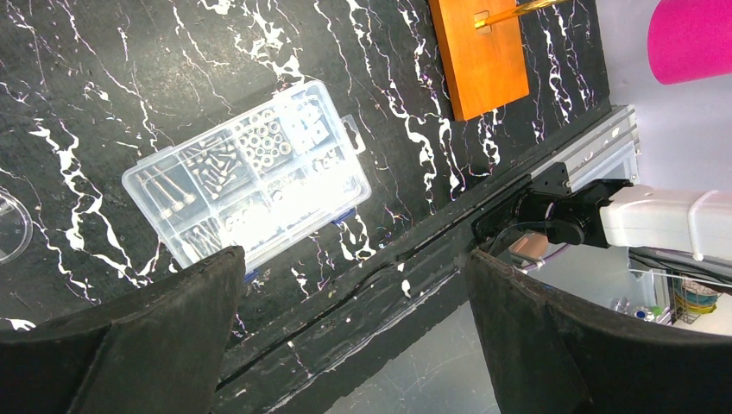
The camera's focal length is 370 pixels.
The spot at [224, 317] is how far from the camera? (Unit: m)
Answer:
About 0.127 m
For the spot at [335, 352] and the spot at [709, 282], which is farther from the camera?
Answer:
The spot at [709, 282]
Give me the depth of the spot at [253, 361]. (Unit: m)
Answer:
About 0.434 m
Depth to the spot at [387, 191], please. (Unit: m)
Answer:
About 0.468 m
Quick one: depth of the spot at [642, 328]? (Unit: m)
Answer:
About 0.071 m
